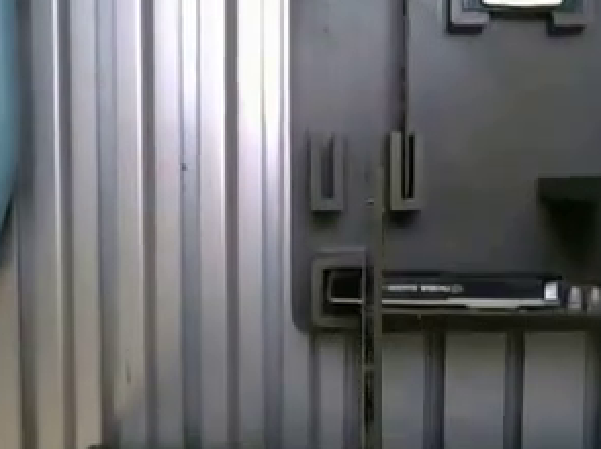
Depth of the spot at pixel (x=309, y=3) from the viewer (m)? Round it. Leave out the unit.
0.38

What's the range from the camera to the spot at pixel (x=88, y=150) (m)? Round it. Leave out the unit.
0.39

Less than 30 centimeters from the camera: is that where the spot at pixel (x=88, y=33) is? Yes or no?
No

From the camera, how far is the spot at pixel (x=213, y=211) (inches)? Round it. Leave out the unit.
15

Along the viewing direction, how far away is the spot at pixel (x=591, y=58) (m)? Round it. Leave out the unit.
0.38

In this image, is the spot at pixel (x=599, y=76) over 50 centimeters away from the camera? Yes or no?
No

